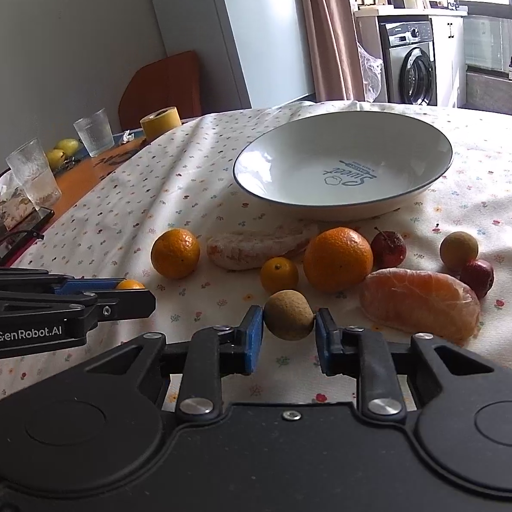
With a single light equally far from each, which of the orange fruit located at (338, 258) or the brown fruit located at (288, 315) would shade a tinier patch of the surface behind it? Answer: the brown fruit
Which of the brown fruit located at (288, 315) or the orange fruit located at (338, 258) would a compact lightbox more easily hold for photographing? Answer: the brown fruit
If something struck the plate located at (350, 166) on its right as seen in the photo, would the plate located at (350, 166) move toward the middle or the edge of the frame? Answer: the middle
